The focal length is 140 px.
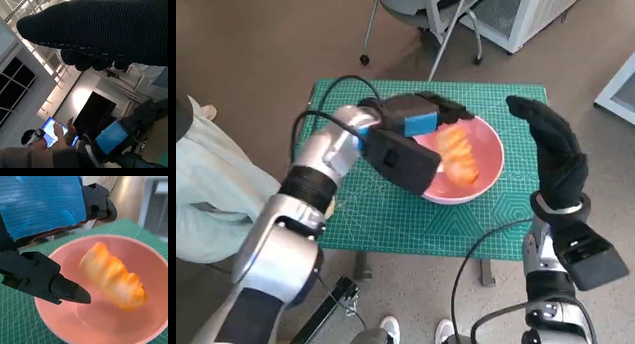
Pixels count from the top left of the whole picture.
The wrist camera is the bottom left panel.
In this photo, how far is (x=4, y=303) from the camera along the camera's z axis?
0.951ft

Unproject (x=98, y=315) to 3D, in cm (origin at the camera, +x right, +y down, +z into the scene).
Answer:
(2.6, 9.6, 23.6)

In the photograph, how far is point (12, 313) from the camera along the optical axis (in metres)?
0.271

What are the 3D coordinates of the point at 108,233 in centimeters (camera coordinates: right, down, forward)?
(8.0, -8.8, 44.8)

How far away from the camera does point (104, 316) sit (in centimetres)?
23.3

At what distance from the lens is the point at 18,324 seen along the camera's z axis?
10.01 inches

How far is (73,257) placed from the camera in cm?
25.7

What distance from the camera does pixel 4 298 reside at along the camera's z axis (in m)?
0.300

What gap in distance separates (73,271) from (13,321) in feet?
0.477

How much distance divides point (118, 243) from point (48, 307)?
0.161 metres

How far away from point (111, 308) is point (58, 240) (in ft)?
0.916

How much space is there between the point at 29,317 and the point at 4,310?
0.059 m

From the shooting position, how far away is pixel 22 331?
24.4 cm

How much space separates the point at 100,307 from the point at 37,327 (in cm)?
12.0

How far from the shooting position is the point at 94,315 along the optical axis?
0.776 feet

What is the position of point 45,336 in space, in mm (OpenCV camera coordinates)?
(-65, 130, 234)

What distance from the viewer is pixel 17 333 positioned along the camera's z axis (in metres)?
0.242
